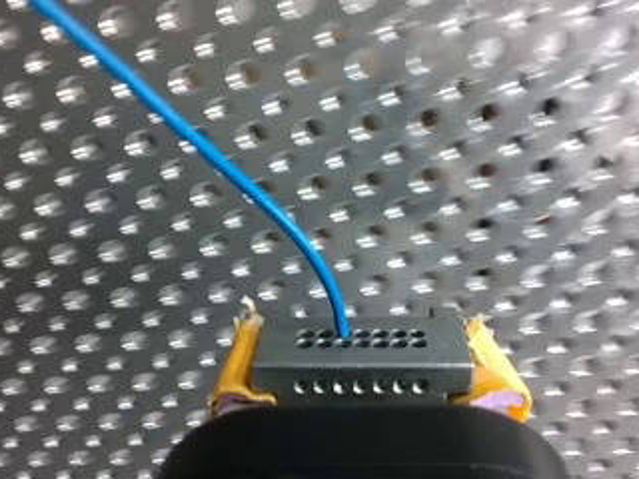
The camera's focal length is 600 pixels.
The black connector at (x=366, y=366): more than 7.1 inches from the lens or not? Return a boolean.
False

I want to know how far the black connector at (x=366, y=366) is from the surface at (x=228, y=450). [inches]
I'd say 1.5 inches.

The surface at (x=44, y=72) further away than the surface at (x=104, y=362)? Return a boolean.
False

Give the depth of the surface at (x=228, y=450) relative to the camera. [inches]
Estimated at 3.1 inches.

Which of the surface at (x=576, y=96) or the surface at (x=86, y=440) is the shorter distance from the camera?
The surface at (x=576, y=96) is closest.

Tell me how far into the scene the surface at (x=268, y=228) sits, measured from the camera. [inches]
Close to 8.9 inches.

For this image, determine the depth of the surface at (x=214, y=26). [inches]
About 7.9 inches from the camera.

